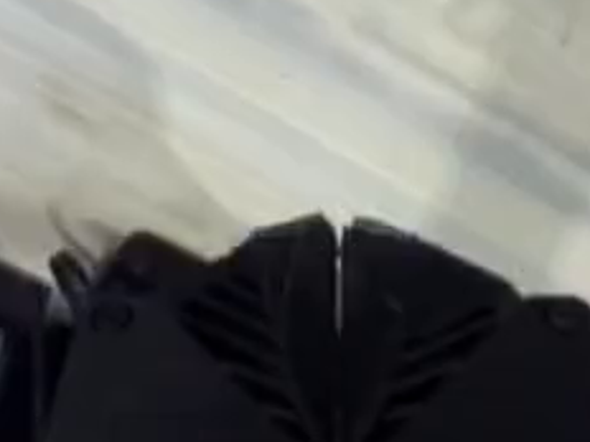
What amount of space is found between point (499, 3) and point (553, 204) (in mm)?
107

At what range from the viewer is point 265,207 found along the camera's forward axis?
425mm

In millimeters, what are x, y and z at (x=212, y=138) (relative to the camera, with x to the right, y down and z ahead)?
(-35, -35, 397)

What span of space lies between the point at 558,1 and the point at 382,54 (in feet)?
0.223

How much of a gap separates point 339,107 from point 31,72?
0.127 m

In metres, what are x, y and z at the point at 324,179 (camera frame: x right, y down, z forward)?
(0.013, -0.019, 0.407)

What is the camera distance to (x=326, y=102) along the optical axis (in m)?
0.375

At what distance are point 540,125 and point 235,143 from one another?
128 mm

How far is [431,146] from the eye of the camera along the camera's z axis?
385mm

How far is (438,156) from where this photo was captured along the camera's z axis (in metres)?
0.388

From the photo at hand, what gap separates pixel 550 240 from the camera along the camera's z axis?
41.7 cm

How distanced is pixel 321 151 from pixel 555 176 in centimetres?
10.0

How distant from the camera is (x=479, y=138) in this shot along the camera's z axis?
1.242 ft

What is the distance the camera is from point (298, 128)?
0.388m

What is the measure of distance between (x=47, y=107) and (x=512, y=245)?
214 millimetres

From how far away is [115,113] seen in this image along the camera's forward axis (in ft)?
1.294

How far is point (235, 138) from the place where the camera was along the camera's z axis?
0.396 metres

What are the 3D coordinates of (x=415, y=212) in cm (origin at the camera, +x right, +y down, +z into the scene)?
(5.4, -0.4, 41.4)
